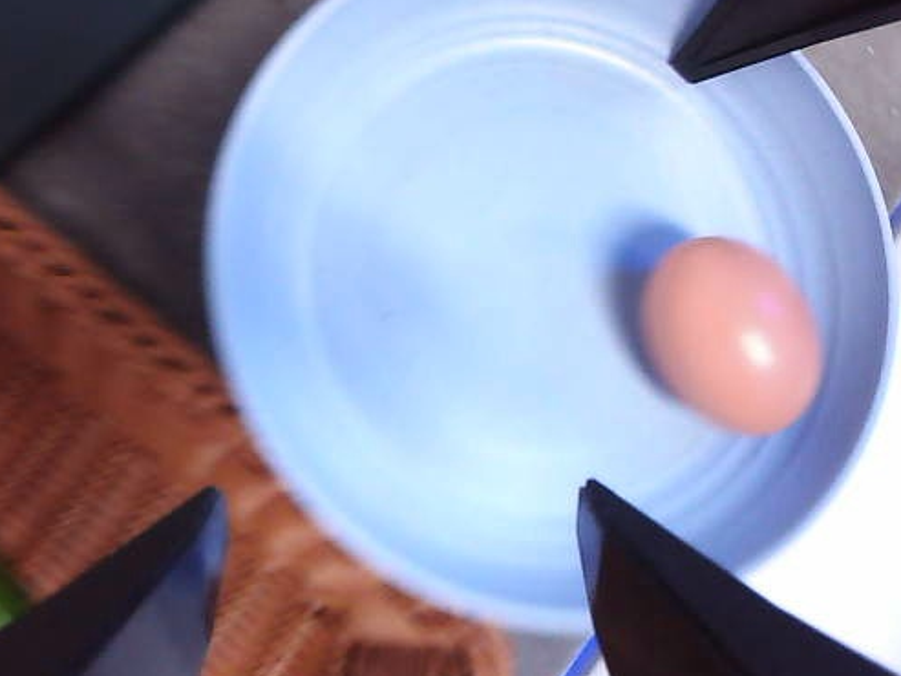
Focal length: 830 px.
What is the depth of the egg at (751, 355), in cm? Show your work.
Real span ≈ 6.0 cm
Edge pixels: (657, 261), (806, 410)
Apparent span = √((806 − 657)² + (410 − 261)²) = 211 px
Depth = focal length × real span / apparent span = 830 × 6.0 / 211 = 23.6 cm
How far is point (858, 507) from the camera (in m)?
0.34
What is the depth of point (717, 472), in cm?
26.0
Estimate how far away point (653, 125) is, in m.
0.28
